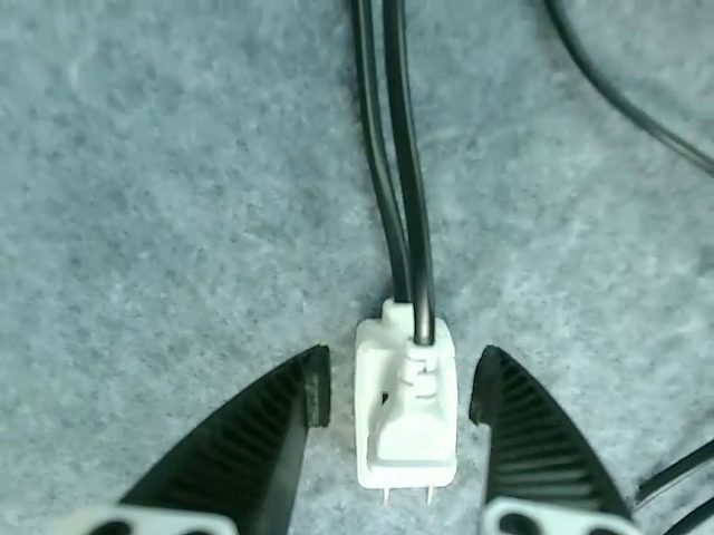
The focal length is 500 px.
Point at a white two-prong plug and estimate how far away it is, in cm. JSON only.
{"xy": [405, 379], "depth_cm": 13.3}
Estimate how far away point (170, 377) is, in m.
0.155
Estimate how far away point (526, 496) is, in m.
0.081
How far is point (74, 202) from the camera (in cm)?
13.6
